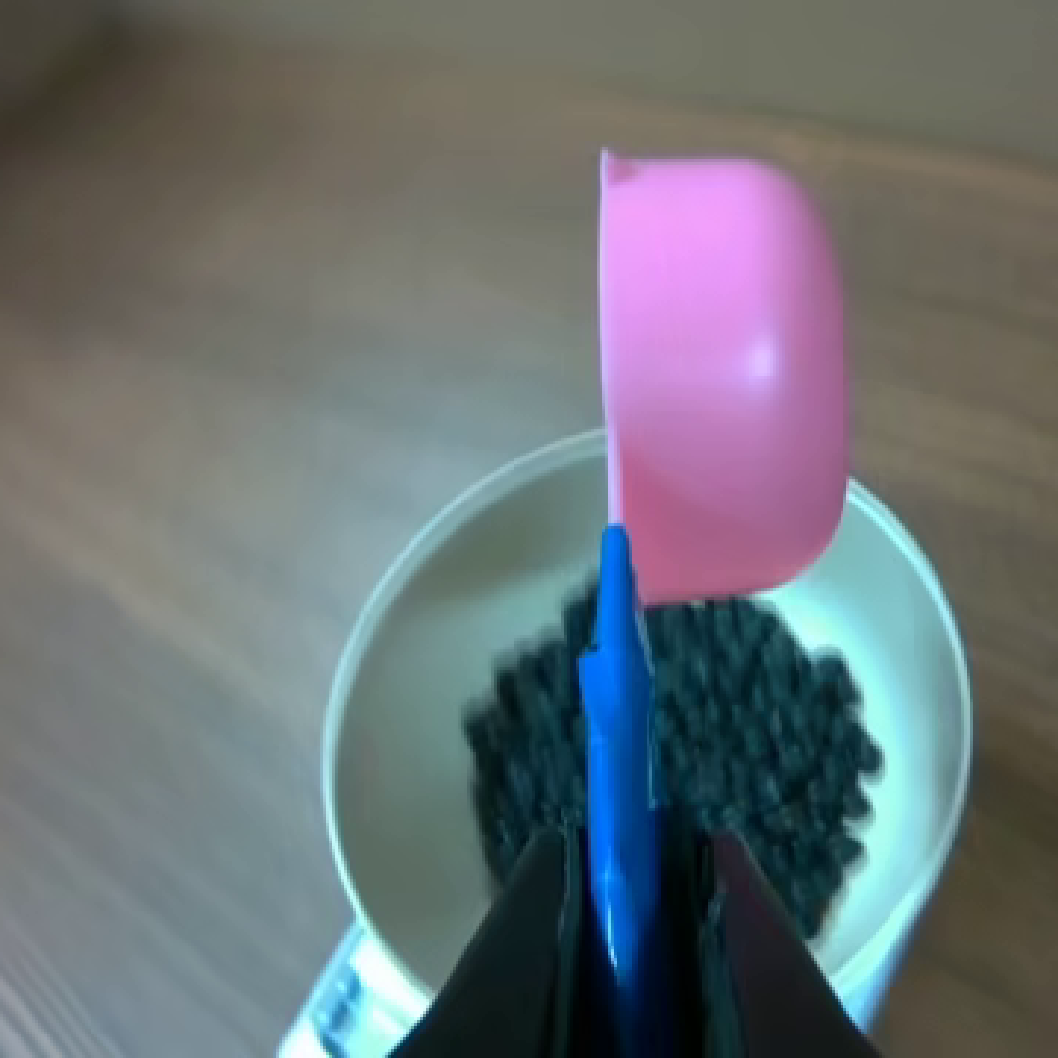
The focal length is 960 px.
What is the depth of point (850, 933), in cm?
25.4
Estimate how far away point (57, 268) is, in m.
0.601
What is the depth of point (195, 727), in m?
0.397
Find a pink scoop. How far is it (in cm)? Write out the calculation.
Location: (718, 274)
Endpoints: (603, 381), (843, 365)
Span in the image = sqrt((843 - 603)**2 + (381 - 365)**2) = 241 px
Physical span ~ 3.3 cm
Depth = focal length * physical span / span in the image = 960 * 3.3 / 241 = 13.1 cm
